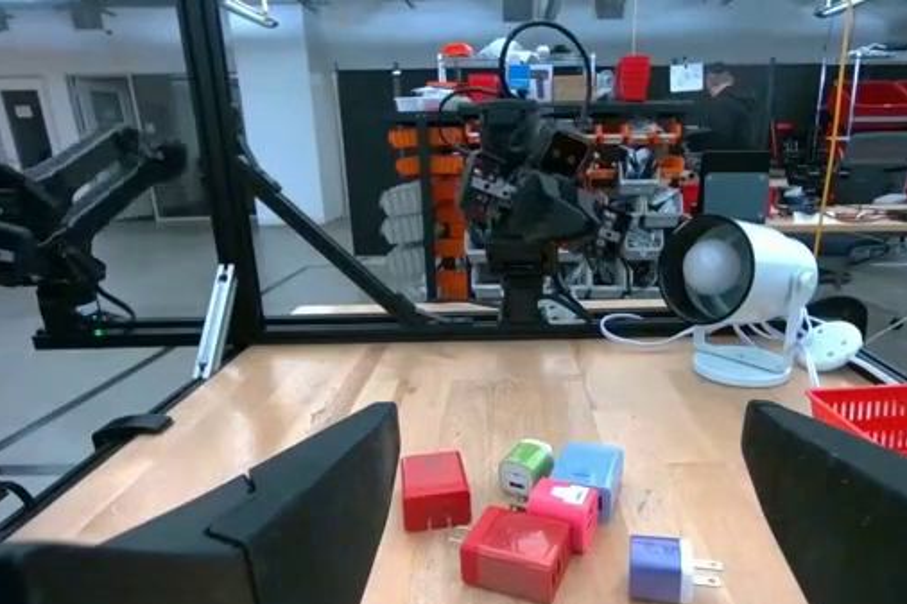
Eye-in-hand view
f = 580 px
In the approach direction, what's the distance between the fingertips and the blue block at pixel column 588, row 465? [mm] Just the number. 250
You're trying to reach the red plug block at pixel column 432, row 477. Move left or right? left
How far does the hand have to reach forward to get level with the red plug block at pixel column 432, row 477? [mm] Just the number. 238
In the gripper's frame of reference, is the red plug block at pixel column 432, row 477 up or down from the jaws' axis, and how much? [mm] down by 183
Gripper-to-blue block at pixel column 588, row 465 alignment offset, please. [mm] right by 41, down by 180
